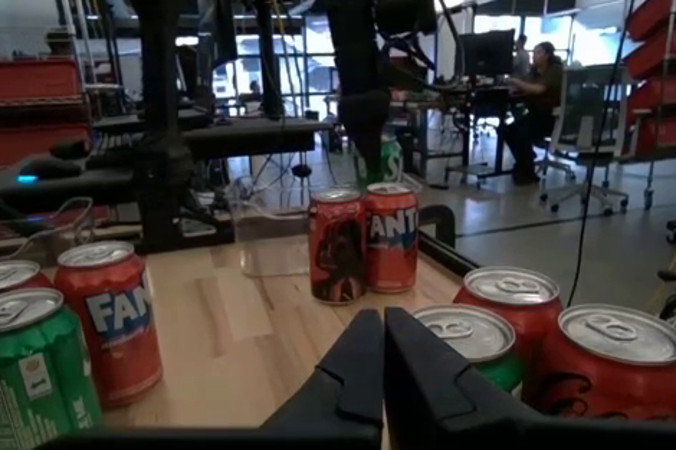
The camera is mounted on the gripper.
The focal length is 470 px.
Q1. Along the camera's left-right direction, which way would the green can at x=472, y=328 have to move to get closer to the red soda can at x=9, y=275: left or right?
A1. Left

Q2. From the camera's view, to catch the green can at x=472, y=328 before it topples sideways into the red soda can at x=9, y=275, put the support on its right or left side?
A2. Left

